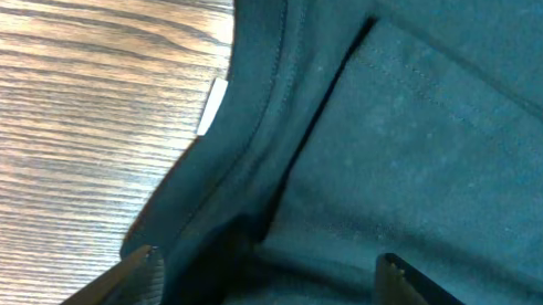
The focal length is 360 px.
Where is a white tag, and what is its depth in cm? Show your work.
Pixel: (219, 86)
Edges: (202, 135), (222, 79)
Size in the image = √((222 − 202)² + (135 − 79)²) = 59 px
Real size ≈ 2.6 cm
Depth = focal length × real size / size in the image = 360 × 2.6 / 59 = 15.9 cm
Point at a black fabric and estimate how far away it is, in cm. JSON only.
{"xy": [414, 138], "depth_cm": 16.9}
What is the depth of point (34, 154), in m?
0.154
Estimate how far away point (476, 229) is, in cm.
18.5
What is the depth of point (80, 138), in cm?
15.4
